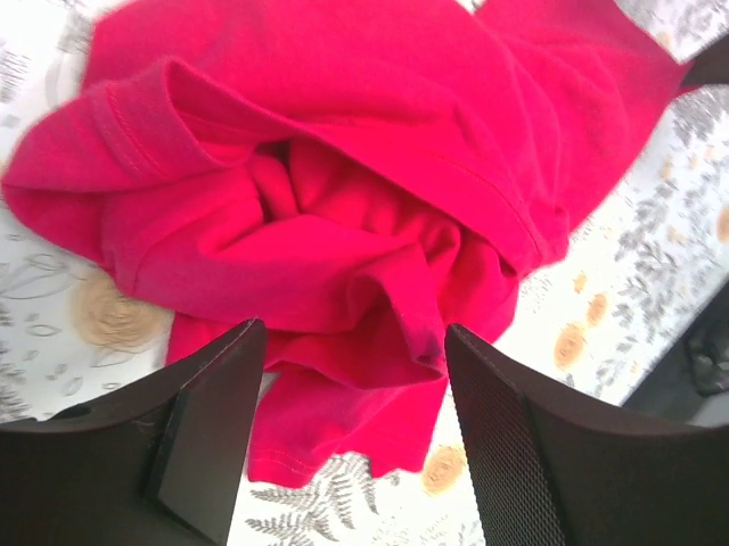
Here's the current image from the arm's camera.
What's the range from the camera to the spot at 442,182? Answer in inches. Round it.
7 inches.
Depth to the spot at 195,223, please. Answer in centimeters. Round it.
17 centimeters.
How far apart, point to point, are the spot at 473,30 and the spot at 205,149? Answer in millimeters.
118 millimeters.
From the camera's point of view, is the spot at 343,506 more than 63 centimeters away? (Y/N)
N.
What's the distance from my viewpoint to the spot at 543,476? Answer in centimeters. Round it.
7 centimeters.
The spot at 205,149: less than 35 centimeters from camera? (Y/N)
Y.
